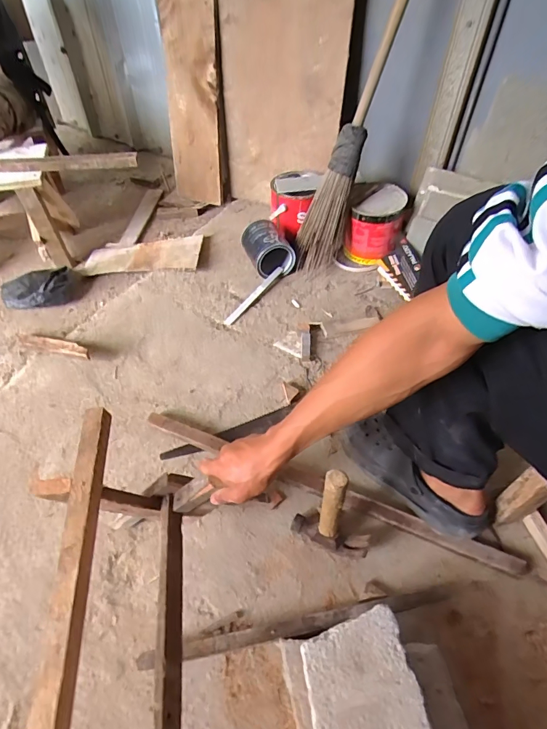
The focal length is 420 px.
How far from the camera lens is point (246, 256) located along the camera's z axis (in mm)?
1163

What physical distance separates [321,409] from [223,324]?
59.6 cm

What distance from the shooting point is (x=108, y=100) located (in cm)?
147.3

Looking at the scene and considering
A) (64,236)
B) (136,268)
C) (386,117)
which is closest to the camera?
(386,117)

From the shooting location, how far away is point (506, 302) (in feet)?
1.011

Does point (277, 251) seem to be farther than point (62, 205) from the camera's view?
No

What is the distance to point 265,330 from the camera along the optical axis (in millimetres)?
1004

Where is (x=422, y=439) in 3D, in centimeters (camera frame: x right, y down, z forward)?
(22.0, 11.0, 61.4)

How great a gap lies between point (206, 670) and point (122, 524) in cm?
25.6

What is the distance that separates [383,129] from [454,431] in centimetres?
82.3

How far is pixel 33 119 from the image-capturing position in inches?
51.29

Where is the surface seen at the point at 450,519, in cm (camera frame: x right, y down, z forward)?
(27.6, 24.2, 64.8)

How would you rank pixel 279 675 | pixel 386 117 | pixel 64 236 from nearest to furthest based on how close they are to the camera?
pixel 279 675 → pixel 386 117 → pixel 64 236

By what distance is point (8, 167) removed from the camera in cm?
103.2

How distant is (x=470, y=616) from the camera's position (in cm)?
61.4

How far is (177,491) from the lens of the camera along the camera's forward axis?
62.1 cm

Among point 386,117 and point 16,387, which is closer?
point 16,387

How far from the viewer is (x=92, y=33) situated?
1.200m

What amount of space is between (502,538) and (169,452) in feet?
1.979

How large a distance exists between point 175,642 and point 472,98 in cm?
121.4

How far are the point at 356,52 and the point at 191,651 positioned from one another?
51.79 inches

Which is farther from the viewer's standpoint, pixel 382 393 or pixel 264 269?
pixel 264 269

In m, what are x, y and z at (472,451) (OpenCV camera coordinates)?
(0.275, 0.120, 0.574)
